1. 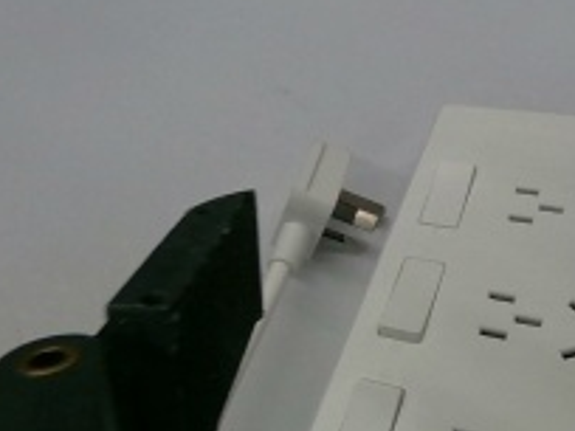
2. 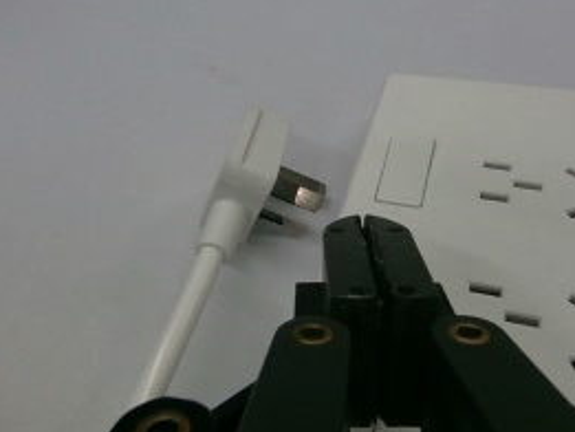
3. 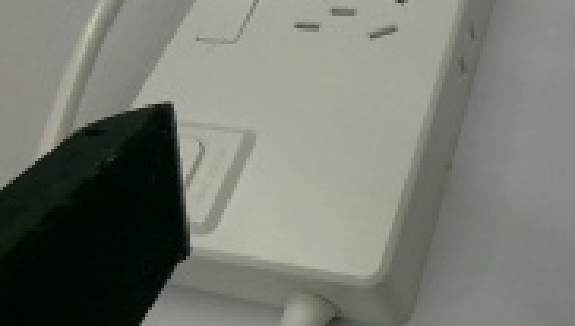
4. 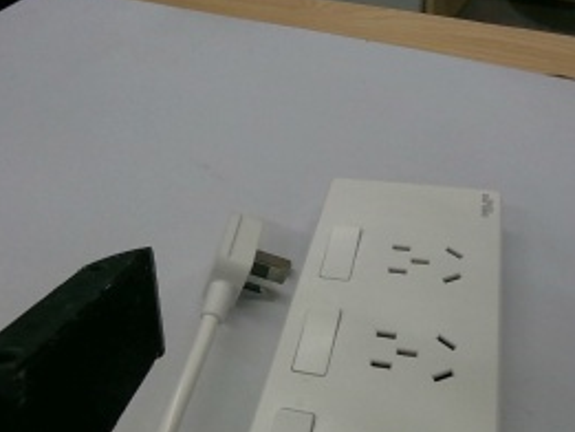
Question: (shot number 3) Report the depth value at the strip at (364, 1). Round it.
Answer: 19 centimeters.

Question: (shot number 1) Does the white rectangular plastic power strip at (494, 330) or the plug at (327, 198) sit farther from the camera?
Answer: The plug.

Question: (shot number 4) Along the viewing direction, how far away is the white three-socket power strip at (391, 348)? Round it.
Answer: 18 centimeters.

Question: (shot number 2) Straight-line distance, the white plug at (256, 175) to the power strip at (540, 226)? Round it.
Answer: 8 centimeters.

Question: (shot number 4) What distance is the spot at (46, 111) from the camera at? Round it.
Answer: 39 centimeters.

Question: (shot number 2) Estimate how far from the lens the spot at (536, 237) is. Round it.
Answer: 12 centimeters.

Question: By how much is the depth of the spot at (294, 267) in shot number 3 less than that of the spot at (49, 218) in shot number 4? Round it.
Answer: 15 centimeters.

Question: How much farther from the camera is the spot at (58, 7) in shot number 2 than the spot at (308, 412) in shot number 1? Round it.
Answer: 11 centimeters.

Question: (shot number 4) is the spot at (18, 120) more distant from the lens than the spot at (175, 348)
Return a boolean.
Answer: True

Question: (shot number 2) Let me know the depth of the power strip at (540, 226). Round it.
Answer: 13 centimeters.

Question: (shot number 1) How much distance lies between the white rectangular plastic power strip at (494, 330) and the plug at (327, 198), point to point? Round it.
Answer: 7 centimeters.

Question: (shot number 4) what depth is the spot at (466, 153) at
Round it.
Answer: 28 centimeters.

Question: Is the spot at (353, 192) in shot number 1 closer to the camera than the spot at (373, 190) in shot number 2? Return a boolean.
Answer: False

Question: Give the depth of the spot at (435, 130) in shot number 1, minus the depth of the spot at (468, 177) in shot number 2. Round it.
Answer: 9 centimeters.

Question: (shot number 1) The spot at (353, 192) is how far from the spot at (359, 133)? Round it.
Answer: 4 centimeters.

